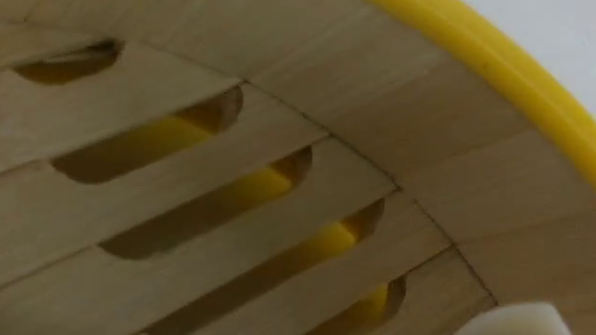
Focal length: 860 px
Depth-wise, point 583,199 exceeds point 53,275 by 2.1 centimetres.
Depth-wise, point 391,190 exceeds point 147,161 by 2.2 centimetres.
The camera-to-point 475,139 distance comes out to 14.1 centimetres.
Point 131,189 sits 12.8 centimetres from the camera.
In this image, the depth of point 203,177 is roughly 13.6 centimetres.
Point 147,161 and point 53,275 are 2.5 centimetres apart.
